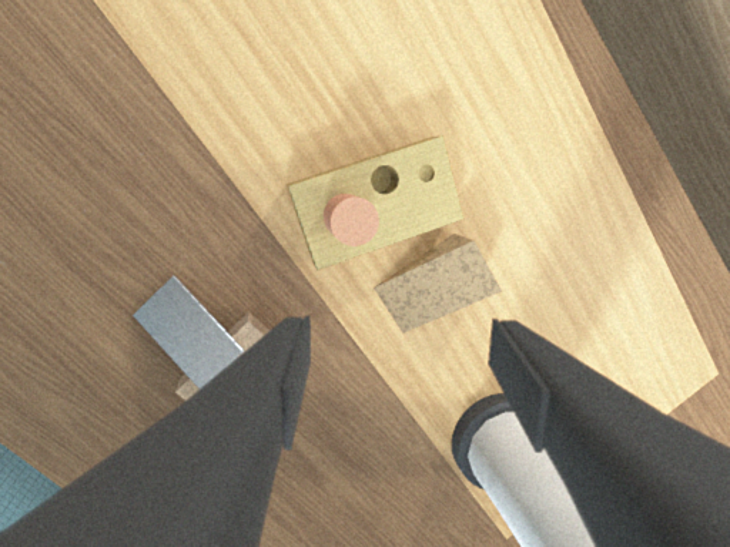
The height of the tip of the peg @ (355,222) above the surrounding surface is 3.7 cm.
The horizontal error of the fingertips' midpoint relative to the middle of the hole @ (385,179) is 6.6 cm.
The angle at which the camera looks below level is 72 degrees.
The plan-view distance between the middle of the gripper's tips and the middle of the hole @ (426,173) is 9.7 cm.
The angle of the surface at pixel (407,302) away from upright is 64 degrees.
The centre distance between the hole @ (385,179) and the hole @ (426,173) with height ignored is 3.2 cm.
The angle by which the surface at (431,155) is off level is 0 degrees.
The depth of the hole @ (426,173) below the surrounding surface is 0.6 cm.
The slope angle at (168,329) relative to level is 23 degrees.
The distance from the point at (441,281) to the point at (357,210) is 10.8 cm.
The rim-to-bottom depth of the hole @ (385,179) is 2.3 cm.
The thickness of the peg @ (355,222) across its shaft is 3.2 cm.
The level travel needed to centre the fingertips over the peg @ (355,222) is 3.0 cm.
